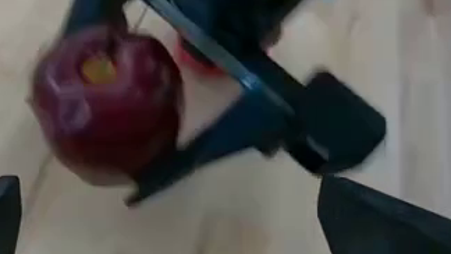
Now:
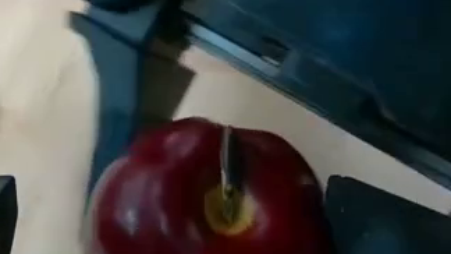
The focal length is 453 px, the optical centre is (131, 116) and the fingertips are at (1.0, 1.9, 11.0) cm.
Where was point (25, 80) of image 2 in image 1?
[15, 43]
